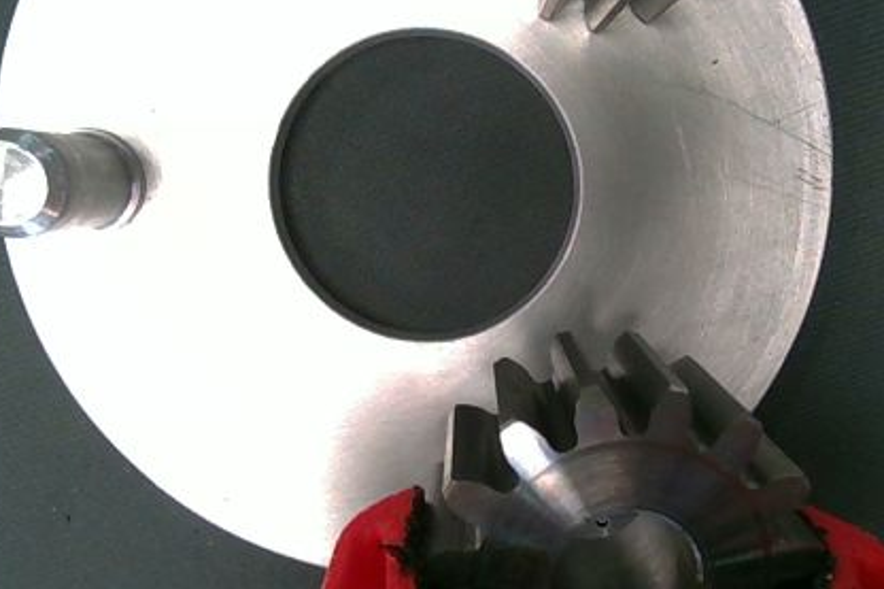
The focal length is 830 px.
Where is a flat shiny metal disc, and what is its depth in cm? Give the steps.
Location: (151, 362)
Edge pixels: (154, 186), (827, 186)
Apparent span = 827 - 154 = 673 px
Actual span ≈ 10.8 cm
Distance from the camera = focal length × actual span / apparent span = 830 × 10.8 / 673 = 13.3 cm
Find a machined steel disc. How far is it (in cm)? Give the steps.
Location: (215, 383)
Edge pixels: (149, 186), (827, 186)
Apparent span = 827 - 149 = 678 px
Actual span ≈ 10.9 cm
Distance from the camera = focal length × actual span / apparent span = 830 × 10.9 / 678 = 13.3 cm
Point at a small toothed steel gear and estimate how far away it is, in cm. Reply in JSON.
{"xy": [619, 553], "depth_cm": 8.6}
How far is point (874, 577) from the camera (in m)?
0.079
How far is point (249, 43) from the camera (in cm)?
12.6
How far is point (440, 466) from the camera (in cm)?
13.9
